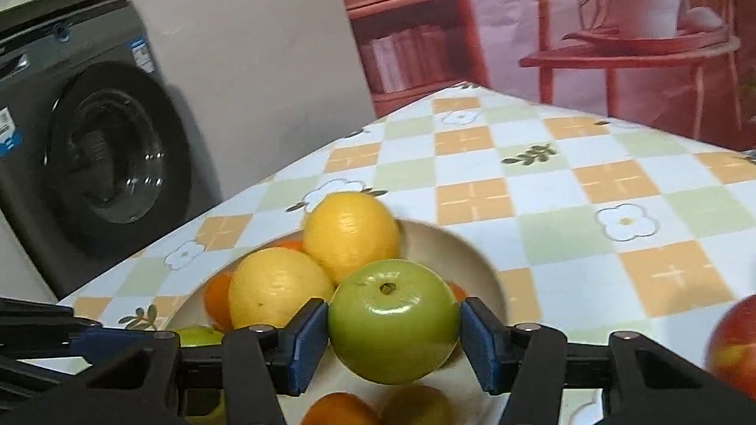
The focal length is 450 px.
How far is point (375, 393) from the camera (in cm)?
18.8
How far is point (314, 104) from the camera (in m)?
1.139
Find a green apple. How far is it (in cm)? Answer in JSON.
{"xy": [392, 314], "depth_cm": 12.9}
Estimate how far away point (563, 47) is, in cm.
70.7
